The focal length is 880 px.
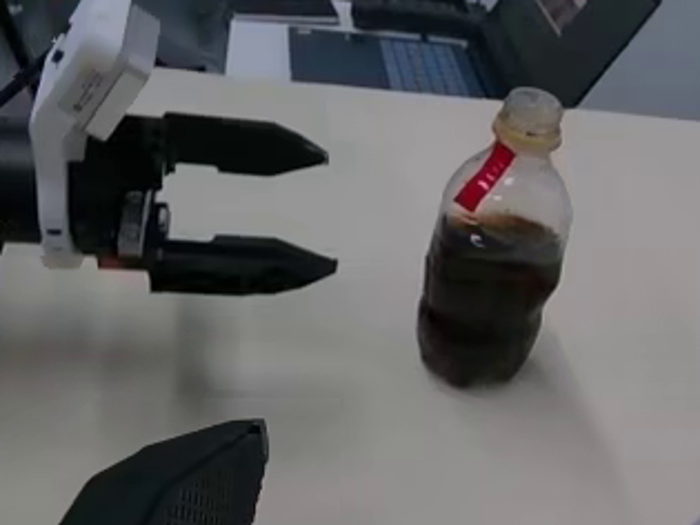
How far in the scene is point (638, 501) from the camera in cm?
41.3

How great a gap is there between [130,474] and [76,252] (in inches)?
12.54

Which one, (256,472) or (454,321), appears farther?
(454,321)

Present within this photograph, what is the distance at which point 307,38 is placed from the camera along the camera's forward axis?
1.063 metres

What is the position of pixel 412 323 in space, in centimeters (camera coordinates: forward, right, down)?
(50.4, 3.6, 3.6)

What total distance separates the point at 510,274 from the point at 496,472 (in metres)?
0.098

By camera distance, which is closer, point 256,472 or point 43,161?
point 256,472

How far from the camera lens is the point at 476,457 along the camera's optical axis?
1.399ft

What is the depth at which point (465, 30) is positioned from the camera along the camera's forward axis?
1.129 meters

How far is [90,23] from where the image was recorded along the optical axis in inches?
13.31

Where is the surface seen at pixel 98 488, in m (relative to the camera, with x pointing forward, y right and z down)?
(0.078, -0.022, 0.020)

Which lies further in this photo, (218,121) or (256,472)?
(218,121)

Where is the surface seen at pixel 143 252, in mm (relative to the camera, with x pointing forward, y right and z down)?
(377, -83, -3)

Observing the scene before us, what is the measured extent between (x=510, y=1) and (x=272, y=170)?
776mm

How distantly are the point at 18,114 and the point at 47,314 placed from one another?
13.4cm

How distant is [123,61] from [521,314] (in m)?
0.215

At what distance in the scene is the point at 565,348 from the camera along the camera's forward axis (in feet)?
1.648

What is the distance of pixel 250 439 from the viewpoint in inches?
3.82

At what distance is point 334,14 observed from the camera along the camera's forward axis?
1124mm

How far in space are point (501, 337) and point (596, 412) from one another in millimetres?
75

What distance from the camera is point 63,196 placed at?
1.201 ft
